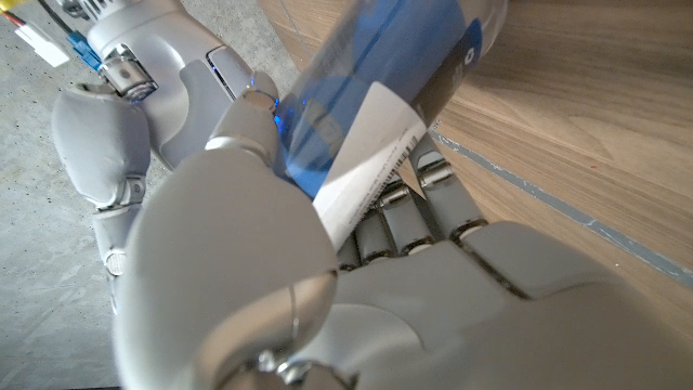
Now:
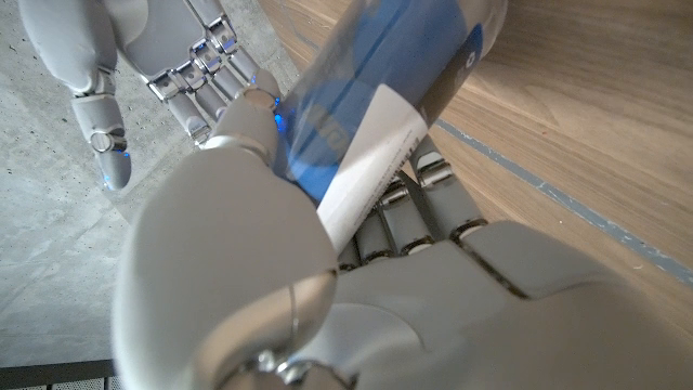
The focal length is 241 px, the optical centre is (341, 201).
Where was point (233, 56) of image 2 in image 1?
hidden
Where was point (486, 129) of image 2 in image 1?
[520, 160]
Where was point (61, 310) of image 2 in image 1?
[83, 334]
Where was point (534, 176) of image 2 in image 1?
[580, 212]
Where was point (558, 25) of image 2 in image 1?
[609, 52]
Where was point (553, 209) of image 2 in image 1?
[606, 250]
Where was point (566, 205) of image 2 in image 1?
[623, 246]
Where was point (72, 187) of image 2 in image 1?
hidden
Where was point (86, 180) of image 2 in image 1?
hidden
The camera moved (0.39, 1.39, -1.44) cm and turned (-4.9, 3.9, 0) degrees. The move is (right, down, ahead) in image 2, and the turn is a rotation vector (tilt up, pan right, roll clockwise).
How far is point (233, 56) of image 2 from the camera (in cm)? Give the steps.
In image 1: hidden, so can't triangulate
Estimated depth ≈ 22.2 cm
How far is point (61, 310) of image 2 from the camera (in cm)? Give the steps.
In image 1: (83, 334)
Lens distortion: small, but non-square pixels can throw off triangulation
Estimated depth ≈ 89.9 cm
